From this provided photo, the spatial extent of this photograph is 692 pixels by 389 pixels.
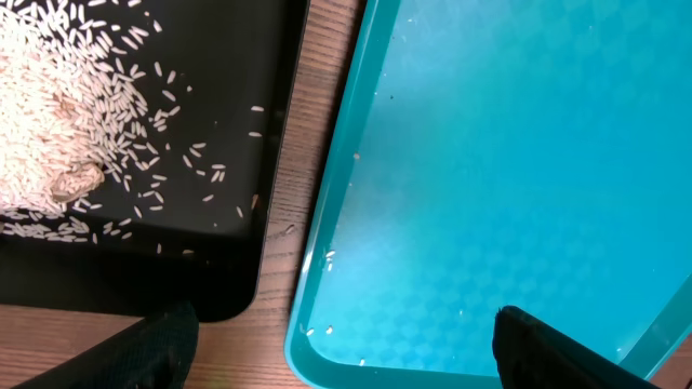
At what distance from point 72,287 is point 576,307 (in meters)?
0.325

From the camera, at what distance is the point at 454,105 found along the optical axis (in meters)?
0.186

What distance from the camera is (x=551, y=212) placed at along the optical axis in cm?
22.2

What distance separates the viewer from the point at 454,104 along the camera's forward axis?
186 mm

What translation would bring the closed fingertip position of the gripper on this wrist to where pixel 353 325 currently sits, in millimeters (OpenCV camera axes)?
(5, 57, 149)

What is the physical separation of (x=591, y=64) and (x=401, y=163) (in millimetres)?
113

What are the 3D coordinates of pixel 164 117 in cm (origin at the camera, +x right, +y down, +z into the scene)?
(-9.0, -3.9, 17.2)

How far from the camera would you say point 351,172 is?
195mm

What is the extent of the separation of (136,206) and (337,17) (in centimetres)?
14.5

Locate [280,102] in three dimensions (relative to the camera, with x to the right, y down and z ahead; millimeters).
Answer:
(-33, -47, 175)

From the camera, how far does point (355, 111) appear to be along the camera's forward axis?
0.579 feet

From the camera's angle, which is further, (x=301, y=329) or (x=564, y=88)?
(x=301, y=329)

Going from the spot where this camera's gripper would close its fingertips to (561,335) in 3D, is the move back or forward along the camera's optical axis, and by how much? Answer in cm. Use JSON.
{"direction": "back", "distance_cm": 2.1}

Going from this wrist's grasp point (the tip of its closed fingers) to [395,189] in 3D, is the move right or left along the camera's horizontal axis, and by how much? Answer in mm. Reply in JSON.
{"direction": "right", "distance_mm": 29}

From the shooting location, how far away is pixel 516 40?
0.175 metres

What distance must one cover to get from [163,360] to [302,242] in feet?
0.451

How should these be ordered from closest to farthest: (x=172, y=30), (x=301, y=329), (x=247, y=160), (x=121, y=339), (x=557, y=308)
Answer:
1. (x=121, y=339)
2. (x=172, y=30)
3. (x=247, y=160)
4. (x=301, y=329)
5. (x=557, y=308)

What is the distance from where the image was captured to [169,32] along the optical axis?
15.8cm

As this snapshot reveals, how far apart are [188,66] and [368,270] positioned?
0.501 ft

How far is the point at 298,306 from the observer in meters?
0.220

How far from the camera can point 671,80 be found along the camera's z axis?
19.3cm

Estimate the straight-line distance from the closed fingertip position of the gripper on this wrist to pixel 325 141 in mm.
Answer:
115

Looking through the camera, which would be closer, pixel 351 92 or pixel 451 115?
pixel 351 92

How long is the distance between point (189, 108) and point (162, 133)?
0.019 meters

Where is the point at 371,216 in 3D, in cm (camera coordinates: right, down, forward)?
(1.4, 1.2, 20.9)

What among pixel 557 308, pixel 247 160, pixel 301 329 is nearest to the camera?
pixel 247 160
